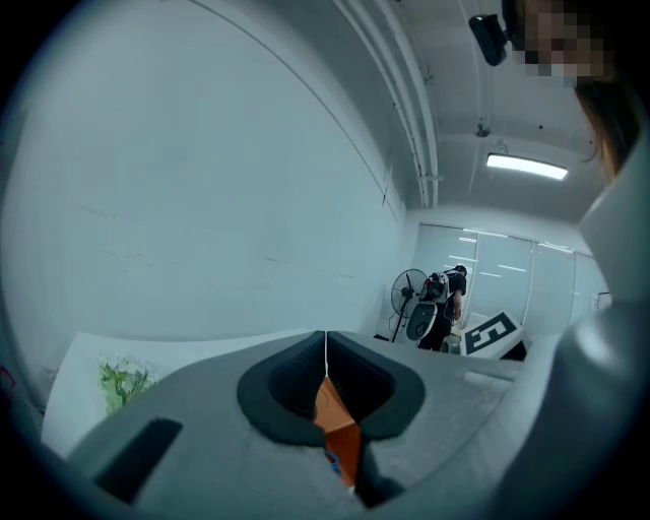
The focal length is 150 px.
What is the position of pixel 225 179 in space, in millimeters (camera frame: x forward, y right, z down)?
(505, -397, -312)

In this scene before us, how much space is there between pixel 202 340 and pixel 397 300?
2.441 meters

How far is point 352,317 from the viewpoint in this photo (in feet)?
5.349

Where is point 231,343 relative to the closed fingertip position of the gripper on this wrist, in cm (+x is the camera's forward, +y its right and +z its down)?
(32.7, -33.5, 24.2)

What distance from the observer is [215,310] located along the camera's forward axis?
553 millimetres

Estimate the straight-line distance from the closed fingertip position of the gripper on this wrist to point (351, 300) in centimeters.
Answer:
149.1

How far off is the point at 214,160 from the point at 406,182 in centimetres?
316.7

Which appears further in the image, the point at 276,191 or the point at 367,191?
the point at 367,191

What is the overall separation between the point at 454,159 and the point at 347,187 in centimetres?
276.0

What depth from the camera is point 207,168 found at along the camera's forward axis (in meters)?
0.440

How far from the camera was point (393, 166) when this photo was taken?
6.467 ft

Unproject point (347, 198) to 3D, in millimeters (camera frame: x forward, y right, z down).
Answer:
(1179, 173, -478)

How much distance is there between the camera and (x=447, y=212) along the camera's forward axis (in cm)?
238.9

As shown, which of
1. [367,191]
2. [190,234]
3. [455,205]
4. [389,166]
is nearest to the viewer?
[190,234]

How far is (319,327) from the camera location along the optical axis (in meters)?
1.156

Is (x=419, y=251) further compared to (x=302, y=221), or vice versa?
(x=419, y=251)

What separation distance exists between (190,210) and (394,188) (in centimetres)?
241.2

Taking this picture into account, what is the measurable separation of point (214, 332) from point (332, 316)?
36.63 inches

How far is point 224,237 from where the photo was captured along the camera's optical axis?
55.1 centimetres

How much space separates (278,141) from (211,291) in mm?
761

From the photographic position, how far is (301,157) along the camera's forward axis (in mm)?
763

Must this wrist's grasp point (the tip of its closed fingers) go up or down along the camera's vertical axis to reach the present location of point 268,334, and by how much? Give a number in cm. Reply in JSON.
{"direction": "down", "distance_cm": 27.3}

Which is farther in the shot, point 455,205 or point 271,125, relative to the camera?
point 455,205

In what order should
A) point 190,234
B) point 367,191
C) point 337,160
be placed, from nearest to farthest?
1. point 190,234
2. point 337,160
3. point 367,191

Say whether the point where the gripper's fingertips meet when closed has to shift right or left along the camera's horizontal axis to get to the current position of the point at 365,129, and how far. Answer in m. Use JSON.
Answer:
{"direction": "right", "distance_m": 0.380}

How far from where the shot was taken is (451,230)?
2327 mm

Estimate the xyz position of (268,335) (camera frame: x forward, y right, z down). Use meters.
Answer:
(0.581, -0.242, 0.327)
